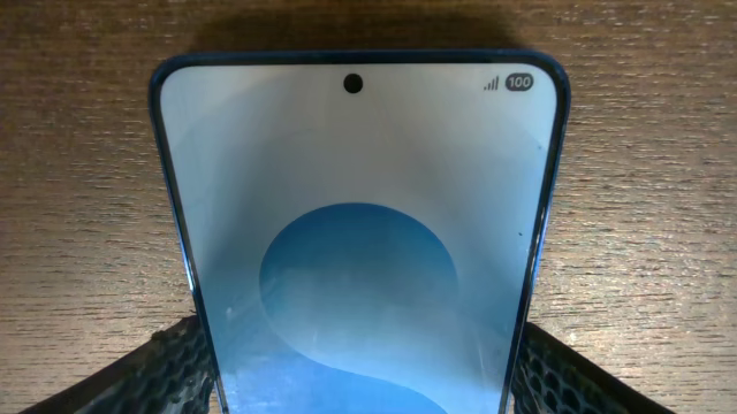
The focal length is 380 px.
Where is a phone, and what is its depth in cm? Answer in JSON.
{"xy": [359, 162], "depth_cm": 6.9}
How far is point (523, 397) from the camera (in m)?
0.09
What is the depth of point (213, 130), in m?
0.07
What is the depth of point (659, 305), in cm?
9.5
